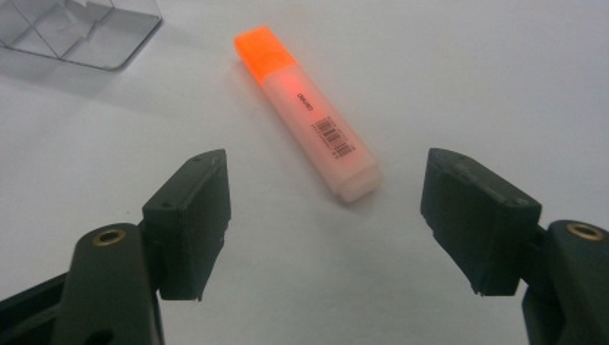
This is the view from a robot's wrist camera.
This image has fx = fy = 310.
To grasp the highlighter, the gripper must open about 2.4cm.
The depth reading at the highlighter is 13.9cm.
